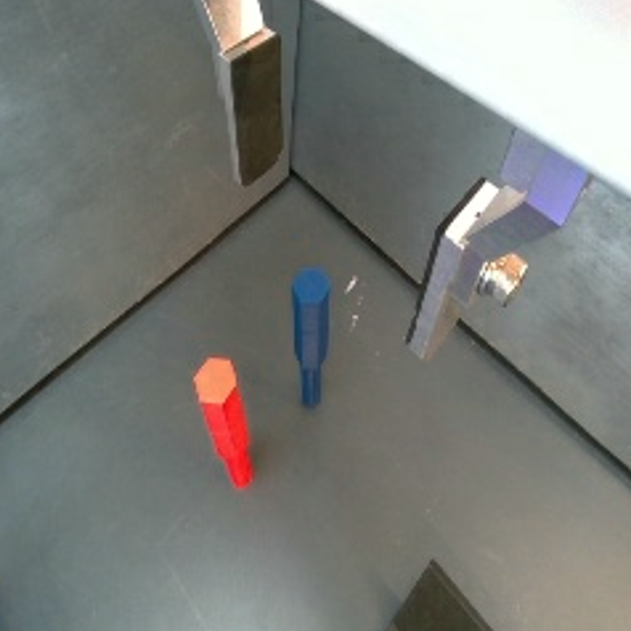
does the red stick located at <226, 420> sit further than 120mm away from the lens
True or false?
True
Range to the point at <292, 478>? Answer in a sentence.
Seen from the camera, the point at <292, 478> lies at a depth of 295mm.
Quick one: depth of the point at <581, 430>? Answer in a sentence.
The scene depth at the point at <581, 430> is 310mm.
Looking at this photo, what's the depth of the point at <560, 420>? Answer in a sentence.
Relative to the camera, the point at <560, 420> sits at a depth of 319mm.
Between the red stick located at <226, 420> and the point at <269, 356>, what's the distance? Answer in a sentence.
From the red stick located at <226, 420> to the point at <269, 356> it is 123mm.
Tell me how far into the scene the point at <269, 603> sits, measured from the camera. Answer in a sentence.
The distance between the camera and the point at <269, 603> comes out to 257mm.
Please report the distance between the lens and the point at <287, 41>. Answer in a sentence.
In camera coordinates, the point at <287, 41> has a depth of 402mm.
